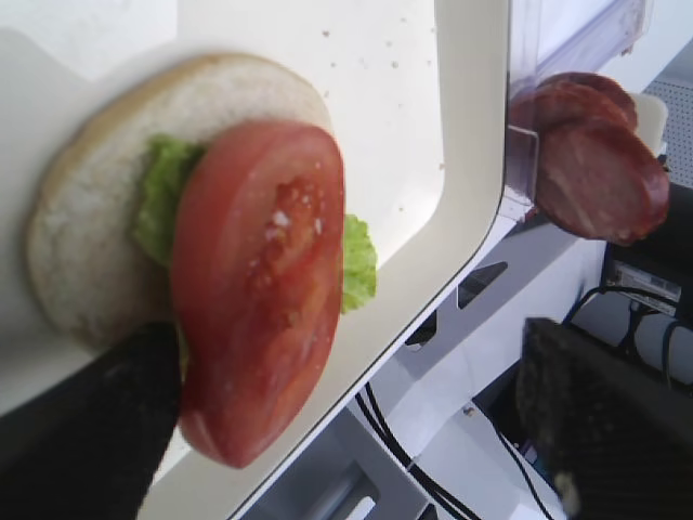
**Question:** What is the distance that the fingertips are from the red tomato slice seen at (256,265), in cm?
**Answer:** Around 3.0 centimeters.

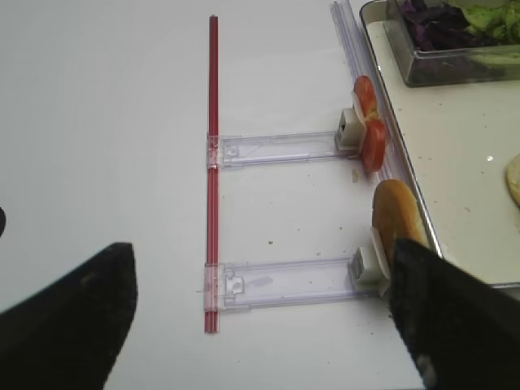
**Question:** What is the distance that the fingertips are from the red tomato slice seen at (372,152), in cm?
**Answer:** Around 25.1 centimeters.

